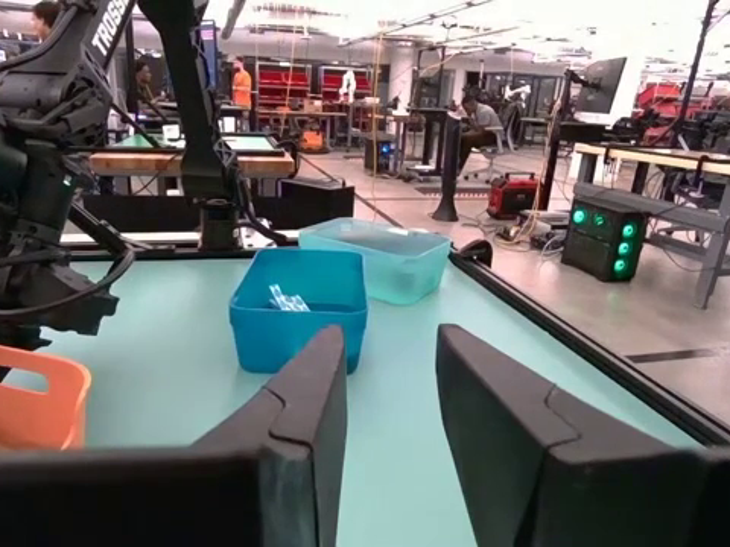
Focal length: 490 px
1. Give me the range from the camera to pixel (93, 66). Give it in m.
0.371m
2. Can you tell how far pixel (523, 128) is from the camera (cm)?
490.4cm
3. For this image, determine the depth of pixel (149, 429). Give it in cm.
35.2cm
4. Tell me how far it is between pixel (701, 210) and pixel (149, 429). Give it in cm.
389.3cm
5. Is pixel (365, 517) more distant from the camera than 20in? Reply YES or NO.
NO
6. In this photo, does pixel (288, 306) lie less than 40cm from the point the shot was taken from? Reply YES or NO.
NO
